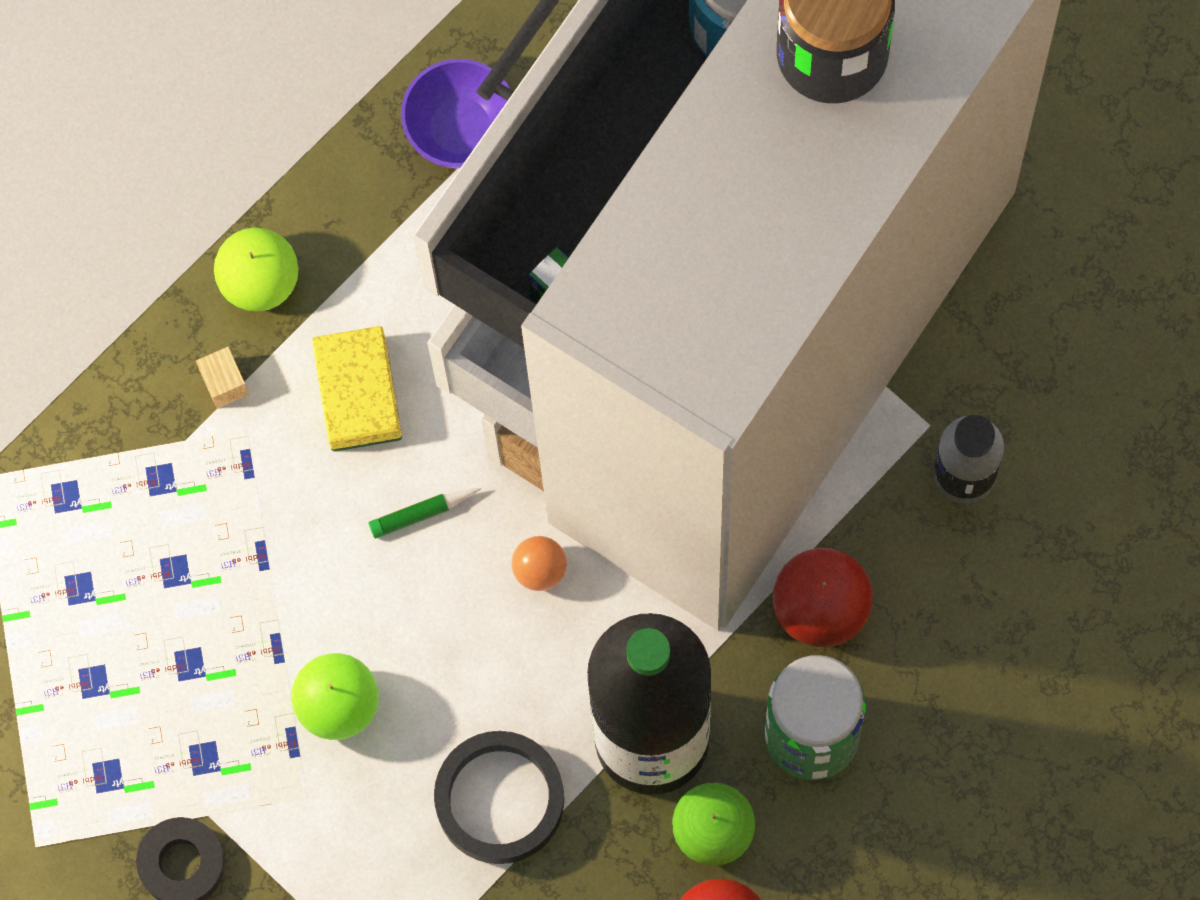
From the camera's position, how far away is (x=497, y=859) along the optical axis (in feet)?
9.84

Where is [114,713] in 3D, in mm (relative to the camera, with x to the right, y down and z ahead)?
(-373, 203, 3057)

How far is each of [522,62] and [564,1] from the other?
0.204ft

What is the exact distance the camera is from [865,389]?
3.01 meters

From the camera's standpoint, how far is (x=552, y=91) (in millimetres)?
2670

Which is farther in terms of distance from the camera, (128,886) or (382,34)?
(382,34)

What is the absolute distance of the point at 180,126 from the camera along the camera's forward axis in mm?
4119

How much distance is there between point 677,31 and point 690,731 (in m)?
0.50

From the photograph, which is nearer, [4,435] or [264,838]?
[264,838]

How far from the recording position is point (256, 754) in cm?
304.6

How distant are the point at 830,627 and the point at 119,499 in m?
0.57

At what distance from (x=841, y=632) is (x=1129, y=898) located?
11.65 inches

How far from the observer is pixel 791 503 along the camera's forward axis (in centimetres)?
299.8

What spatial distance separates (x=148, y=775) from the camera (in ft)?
9.99

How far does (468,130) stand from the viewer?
3.17 m

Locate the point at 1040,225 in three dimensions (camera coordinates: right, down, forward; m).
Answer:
(0.349, -0.178, 3.148)
